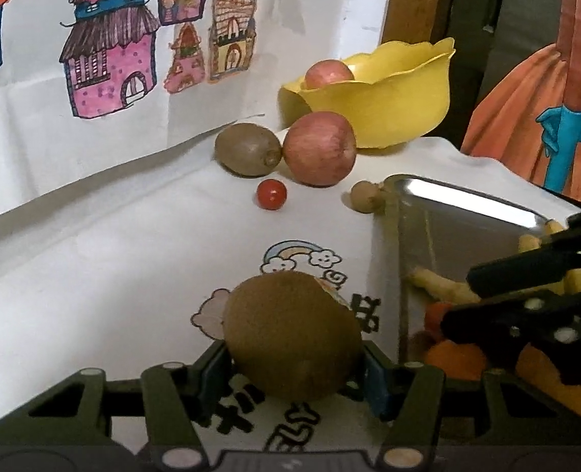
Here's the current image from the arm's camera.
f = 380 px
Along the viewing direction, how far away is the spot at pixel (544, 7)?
Close to 573 millimeters.

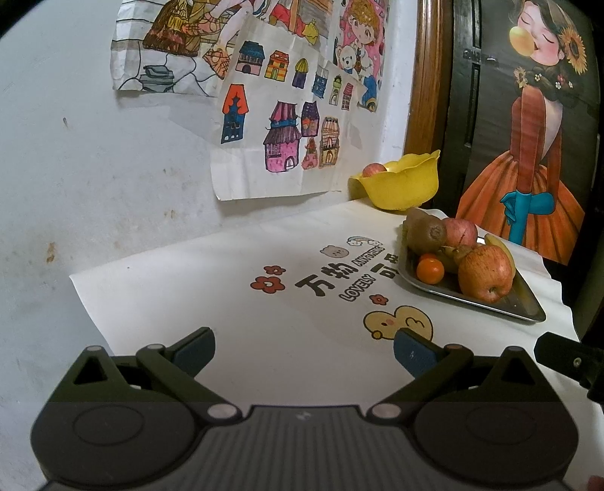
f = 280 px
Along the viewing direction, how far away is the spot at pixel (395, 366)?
Close to 182 millimeters.

